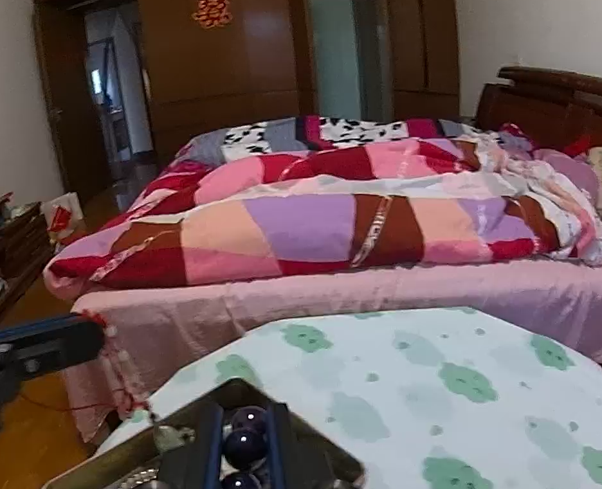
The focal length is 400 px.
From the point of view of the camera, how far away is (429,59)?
3048 millimetres

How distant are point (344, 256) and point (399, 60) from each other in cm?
270.0

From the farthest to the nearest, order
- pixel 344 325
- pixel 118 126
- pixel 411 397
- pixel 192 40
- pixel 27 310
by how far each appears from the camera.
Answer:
pixel 118 126
pixel 192 40
pixel 27 310
pixel 344 325
pixel 411 397

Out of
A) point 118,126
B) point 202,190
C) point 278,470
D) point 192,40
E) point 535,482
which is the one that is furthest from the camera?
point 118,126

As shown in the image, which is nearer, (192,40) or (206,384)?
(206,384)

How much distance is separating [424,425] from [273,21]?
3.249 metres

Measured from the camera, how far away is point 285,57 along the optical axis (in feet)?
9.847

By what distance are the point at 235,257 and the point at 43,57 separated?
3.085 m

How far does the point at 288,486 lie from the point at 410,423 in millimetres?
300

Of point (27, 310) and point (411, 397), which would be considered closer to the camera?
point (411, 397)

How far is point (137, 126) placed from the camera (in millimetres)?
4370

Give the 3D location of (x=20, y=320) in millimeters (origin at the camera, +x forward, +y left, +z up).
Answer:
(1540, 1357, -323)

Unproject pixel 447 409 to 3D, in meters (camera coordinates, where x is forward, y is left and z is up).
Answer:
(0.342, -0.148, -0.153)

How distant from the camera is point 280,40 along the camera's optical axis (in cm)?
293.5

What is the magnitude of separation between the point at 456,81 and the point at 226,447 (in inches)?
147.22

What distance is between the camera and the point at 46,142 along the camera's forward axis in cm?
274.4

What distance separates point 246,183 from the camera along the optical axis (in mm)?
1111

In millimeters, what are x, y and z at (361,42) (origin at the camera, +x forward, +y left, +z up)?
(3588, -670, 2054)

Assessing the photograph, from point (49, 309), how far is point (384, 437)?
6.091 ft

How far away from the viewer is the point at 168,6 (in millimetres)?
2679

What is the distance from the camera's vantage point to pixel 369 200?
97.6 cm

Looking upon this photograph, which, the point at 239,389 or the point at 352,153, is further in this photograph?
the point at 352,153

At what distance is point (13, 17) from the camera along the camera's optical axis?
211.5 centimetres
